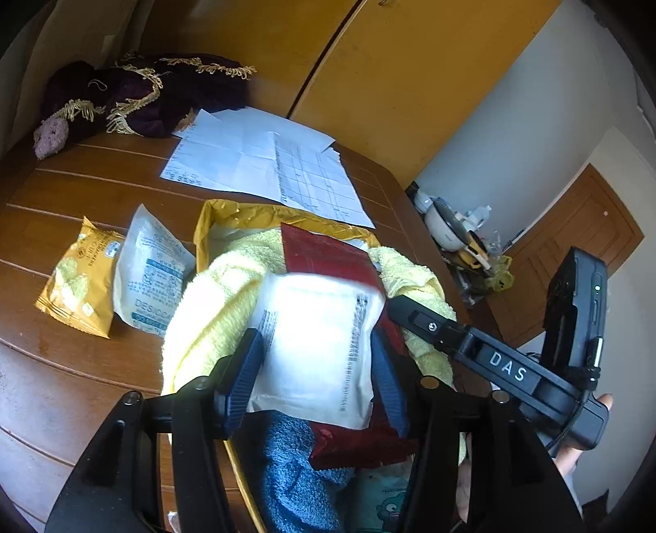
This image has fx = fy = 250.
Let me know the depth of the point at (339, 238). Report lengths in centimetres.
The camera is 26.4 centimetres from the point at (339, 238).
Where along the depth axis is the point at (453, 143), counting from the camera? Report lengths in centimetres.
The point at (453, 143) sits about 119.6 centimetres away.
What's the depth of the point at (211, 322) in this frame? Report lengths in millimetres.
I'd estimate 98 millimetres.
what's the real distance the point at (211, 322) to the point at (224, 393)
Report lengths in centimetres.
About 3.6 centimetres, straight-line.
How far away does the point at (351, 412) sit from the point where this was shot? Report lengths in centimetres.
Its depth is about 10.1 centimetres.
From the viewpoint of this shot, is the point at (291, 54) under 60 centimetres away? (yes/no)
yes
